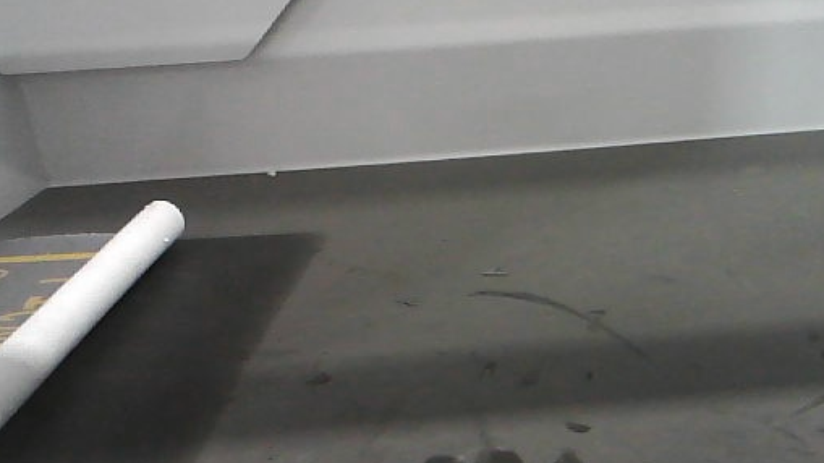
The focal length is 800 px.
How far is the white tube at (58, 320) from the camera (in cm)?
49.2
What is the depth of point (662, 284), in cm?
59.4
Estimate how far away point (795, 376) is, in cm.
46.3
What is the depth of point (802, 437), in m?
0.406
